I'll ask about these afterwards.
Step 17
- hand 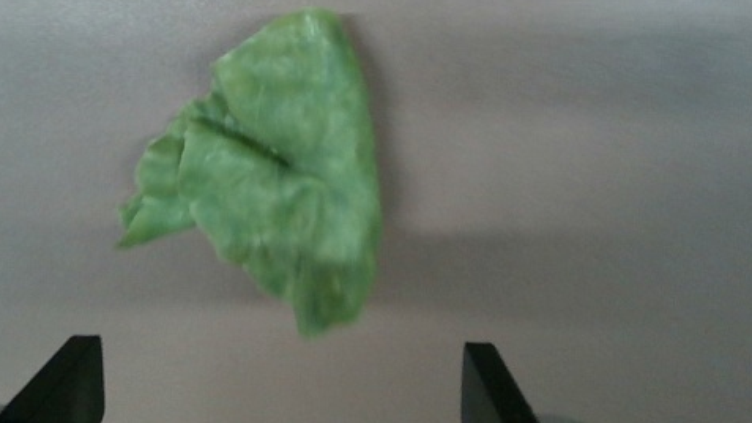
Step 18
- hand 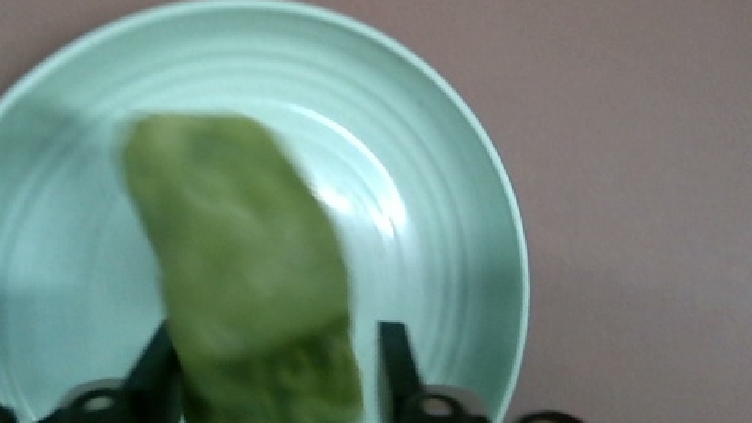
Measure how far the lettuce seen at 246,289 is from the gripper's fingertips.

It's 4.7 cm.

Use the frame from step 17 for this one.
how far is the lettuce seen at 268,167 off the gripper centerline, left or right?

Roughly 0.9 cm left for the lettuce seen at 268,167.

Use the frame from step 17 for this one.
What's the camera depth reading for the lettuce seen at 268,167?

Depth: 22.5 cm.

